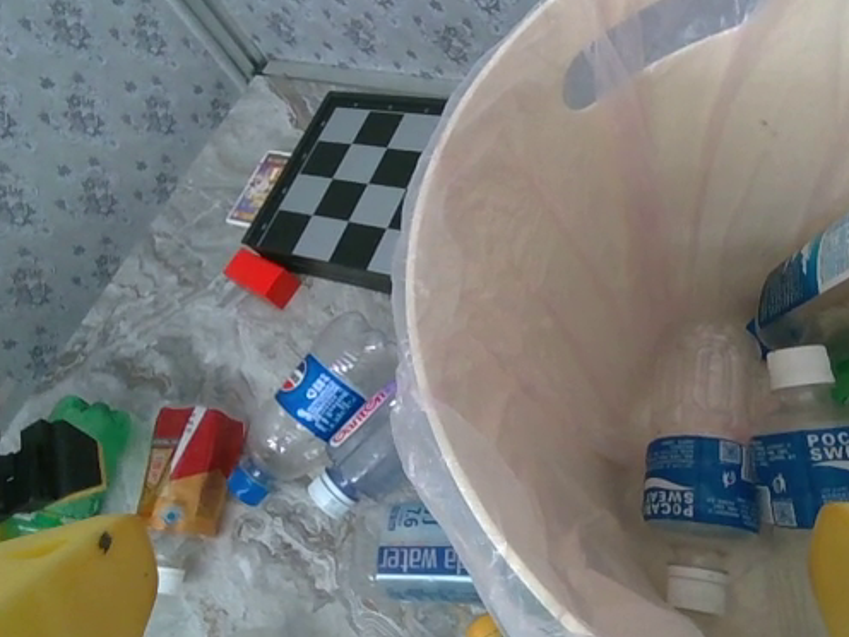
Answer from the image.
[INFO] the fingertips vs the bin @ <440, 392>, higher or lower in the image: Lower.
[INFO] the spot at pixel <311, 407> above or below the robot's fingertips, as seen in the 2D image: Above.
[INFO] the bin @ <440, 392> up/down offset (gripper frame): Down 27 millimetres.
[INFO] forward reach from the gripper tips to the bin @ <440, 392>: 76 millimetres.
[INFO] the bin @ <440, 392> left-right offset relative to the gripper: Left 10 millimetres.
